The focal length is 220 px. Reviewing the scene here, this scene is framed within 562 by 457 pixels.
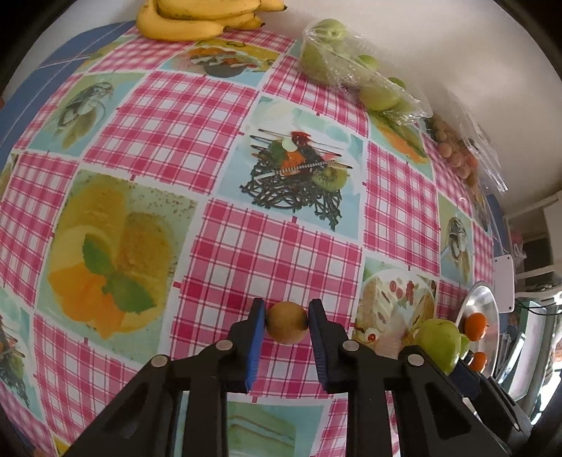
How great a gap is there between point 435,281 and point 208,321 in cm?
22.6

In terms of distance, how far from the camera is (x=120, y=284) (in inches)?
4.16

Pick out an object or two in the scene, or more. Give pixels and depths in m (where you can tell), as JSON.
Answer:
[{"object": "small brown fruit", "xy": [287, 323], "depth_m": 0.114}, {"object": "checked tablecloth", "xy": [197, 116], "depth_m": 0.145}, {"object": "bananas", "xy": [197, 17]}]

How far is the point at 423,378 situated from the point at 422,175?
0.834 ft

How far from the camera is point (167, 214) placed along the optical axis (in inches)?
4.92

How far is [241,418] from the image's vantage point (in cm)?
11.0

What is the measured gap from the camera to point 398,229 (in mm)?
189

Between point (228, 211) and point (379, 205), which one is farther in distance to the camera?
point (379, 205)

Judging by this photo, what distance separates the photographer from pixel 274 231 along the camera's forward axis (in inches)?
5.78

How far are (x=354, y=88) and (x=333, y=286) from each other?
0.22m

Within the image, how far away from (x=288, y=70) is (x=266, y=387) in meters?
0.32

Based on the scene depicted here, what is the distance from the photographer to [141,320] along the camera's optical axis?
0.11 meters

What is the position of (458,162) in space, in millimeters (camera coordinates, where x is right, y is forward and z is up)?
(308, 267, 150)

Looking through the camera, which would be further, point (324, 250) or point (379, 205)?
point (379, 205)

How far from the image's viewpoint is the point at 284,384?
0.13 meters

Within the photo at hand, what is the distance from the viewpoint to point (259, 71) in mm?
178

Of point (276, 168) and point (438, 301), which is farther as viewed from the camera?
point (438, 301)

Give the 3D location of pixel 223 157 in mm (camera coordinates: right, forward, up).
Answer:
(-45, 146, 67)
